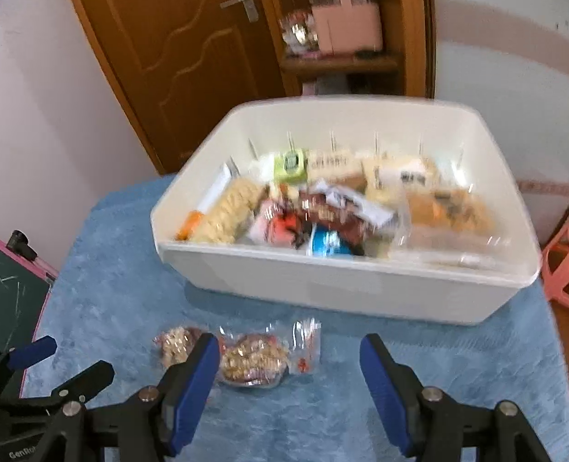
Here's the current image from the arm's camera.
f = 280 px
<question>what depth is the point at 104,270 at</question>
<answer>33.1 centimeters.</answer>
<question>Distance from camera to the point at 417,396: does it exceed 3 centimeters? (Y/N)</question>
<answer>Y.</answer>
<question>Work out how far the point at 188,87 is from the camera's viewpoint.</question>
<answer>117.9 centimeters.</answer>
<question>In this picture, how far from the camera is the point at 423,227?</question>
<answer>17.4 centimeters.</answer>
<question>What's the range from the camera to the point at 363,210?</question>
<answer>22.6 centimeters.</answer>
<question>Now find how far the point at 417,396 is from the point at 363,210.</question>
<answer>17.8 centimeters.</answer>
